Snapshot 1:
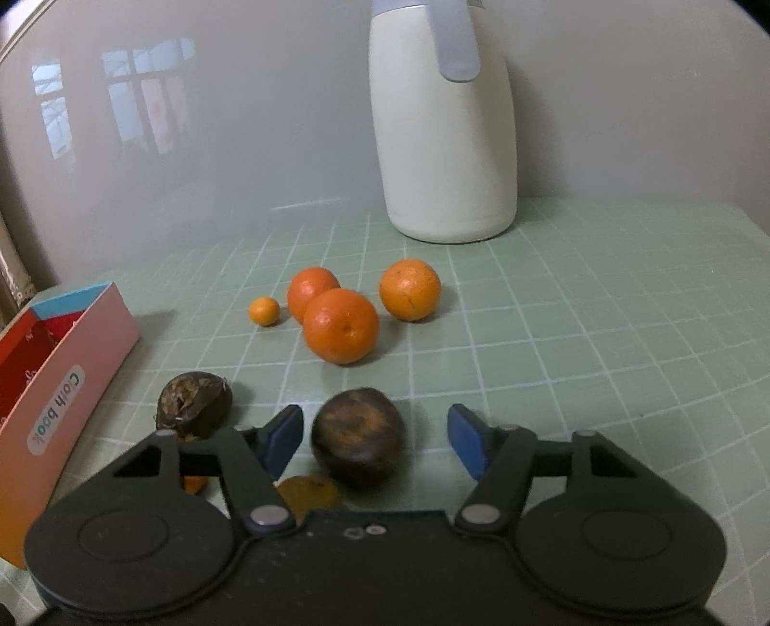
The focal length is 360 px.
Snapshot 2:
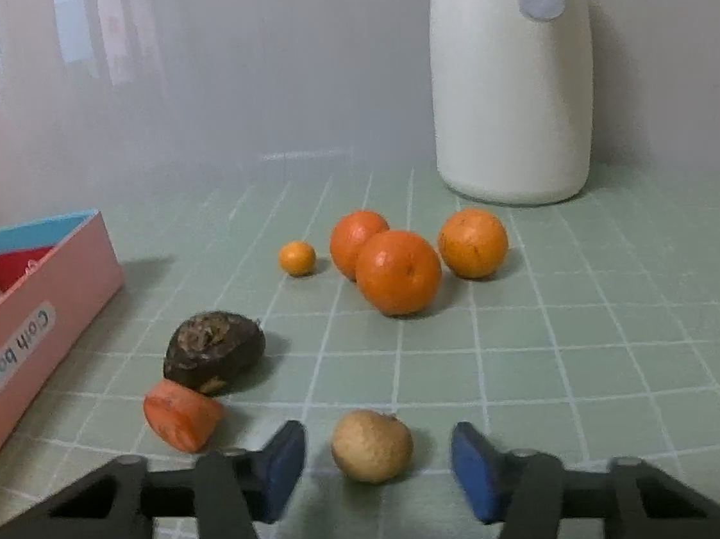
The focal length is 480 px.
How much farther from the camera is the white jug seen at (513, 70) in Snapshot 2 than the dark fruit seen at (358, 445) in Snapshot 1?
14.3 cm
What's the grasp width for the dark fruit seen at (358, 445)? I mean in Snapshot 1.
Approx. 4.0 cm
